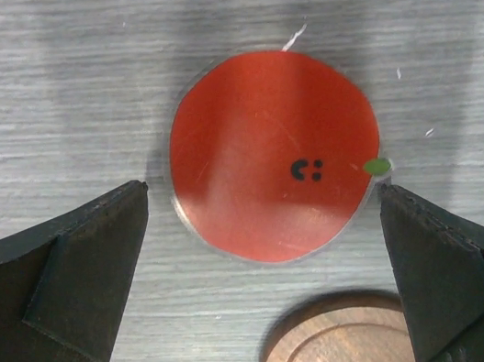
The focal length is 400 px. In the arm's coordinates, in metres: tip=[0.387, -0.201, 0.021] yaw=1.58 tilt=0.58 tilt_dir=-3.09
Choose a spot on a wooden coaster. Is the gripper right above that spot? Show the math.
Wooden coaster: at (349, 329)
Going straight down, the gripper lands at: (263, 190)
Gap right in the image ≈ 0.036 m
Gap up in the image ≈ -0.065 m
Image right, in the arm's axes = (cos(yaw), sin(yaw)) = (cos(1.58), sin(1.58)) = (-0.009, 1.000)
Image up, in the arm's axes = (-sin(yaw), cos(yaw)) = (-1.000, -0.009)
Move = gap right × image right + gap up × image up = 0.036 × (-0.009, 1.000) + (-0.065) × (-1.000, -0.009) = (0.065, 0.037) m
Target = tip + move = (0.387, -0.201) + (0.065, 0.037) = (0.452, -0.164) m
Length of the move = √(0.065² + 0.037²) = 0.075 m
Lined up (within 0.02 m)? 0.075 ≥ 0.02, so no
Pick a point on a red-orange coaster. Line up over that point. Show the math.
Red-orange coaster: at (274, 133)
Going straight down, the gripper lands at: (263, 190)
Gap right in the image ≈ 0.003 m
Gap up in the image ≈ 0.023 m
Image right, in the arm's axes = (cos(yaw), sin(yaw)) = (cos(1.58), sin(1.58)) = (-0.009, 1.000)
Image up, in the arm's axes = (-sin(yaw), cos(yaw)) = (-1.000, -0.009)
Move = gap right × image right + gap up × image up = 0.003 × (-0.009, 1.000) + 0.023 × (-1.000, -0.009) = (-0.023, 0.003) m
Target = tip + move = (0.387, -0.201) + (-0.023, 0.003) = (0.364, -0.198) m
Length of the move = √((-0.023)² + 0.003²) = 0.023 m
Lined up before the move (within 0.02 m)? 0.023 ≥ 0.02, so no
